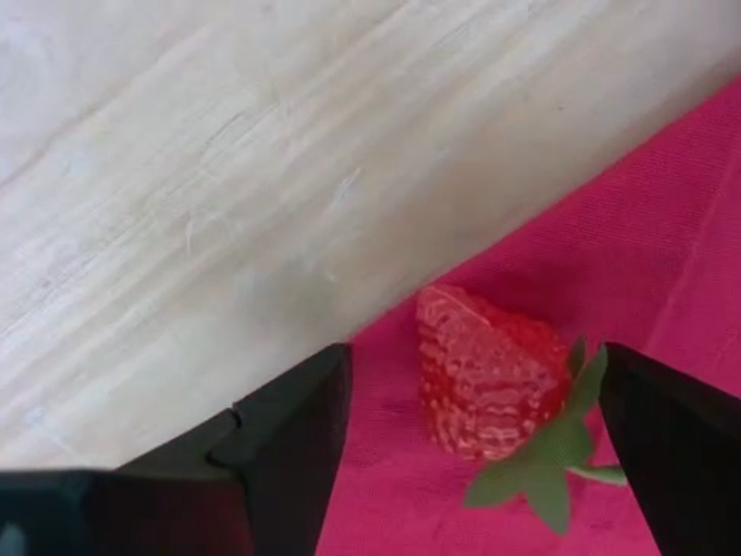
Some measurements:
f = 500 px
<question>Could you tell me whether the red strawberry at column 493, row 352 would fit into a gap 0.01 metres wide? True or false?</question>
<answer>False.</answer>
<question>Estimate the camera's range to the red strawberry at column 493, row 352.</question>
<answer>0.095 metres.</answer>
